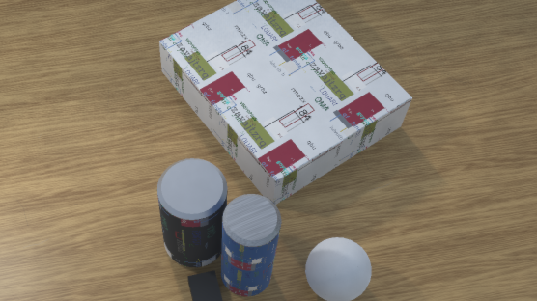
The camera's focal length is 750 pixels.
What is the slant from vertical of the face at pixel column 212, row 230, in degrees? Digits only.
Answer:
0
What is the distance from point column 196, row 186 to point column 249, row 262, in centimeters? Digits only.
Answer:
8.6
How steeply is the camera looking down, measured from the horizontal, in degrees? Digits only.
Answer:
58
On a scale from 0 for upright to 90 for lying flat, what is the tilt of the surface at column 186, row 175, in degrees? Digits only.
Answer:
90
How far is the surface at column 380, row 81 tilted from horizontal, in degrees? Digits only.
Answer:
0
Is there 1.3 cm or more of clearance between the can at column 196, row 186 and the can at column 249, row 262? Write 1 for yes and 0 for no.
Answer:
0
